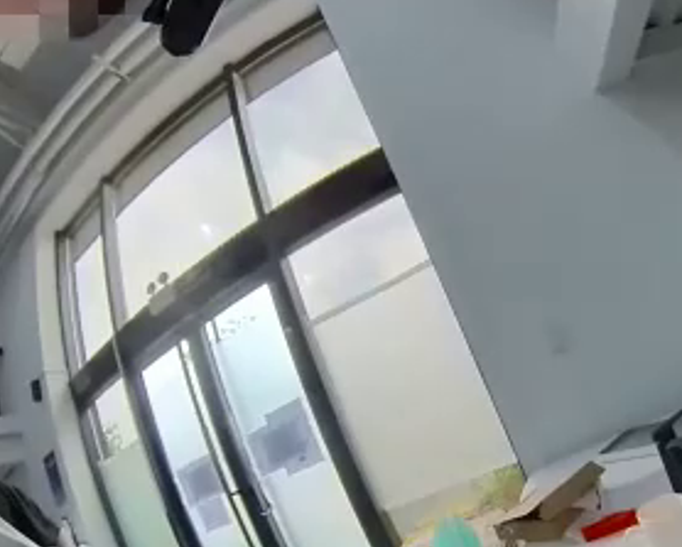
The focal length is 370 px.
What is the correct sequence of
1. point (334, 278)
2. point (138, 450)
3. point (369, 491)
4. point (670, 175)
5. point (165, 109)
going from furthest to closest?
point (165, 109) → point (138, 450) → point (334, 278) → point (369, 491) → point (670, 175)

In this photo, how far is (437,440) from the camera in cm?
182.5

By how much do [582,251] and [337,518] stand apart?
2073 mm

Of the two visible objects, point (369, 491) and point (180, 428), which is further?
point (180, 428)

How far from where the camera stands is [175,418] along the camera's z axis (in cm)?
275.1

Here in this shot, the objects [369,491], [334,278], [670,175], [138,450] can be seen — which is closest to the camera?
[670,175]

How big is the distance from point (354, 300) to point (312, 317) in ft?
0.992

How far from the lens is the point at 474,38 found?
6.988 feet

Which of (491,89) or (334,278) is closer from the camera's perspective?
(491,89)

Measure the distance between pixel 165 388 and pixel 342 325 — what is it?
1.601 metres

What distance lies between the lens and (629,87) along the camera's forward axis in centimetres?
161.8

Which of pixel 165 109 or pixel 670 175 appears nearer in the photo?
pixel 670 175

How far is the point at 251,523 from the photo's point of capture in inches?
87.42

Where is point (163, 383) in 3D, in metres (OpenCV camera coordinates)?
(-1.428, 0.782, 2.888)

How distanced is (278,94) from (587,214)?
8.414 ft

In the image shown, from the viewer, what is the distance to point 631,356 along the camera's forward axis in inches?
49.12

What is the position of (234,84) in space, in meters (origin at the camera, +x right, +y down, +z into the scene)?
(-0.967, -1.635, 3.358)

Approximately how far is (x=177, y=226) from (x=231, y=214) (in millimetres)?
608

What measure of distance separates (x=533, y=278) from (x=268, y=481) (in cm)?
207.4

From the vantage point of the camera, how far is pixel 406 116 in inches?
84.44

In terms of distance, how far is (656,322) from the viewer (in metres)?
1.236

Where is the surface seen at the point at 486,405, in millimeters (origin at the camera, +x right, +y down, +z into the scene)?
(745, 680, 1744)

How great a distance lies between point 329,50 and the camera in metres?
3.064
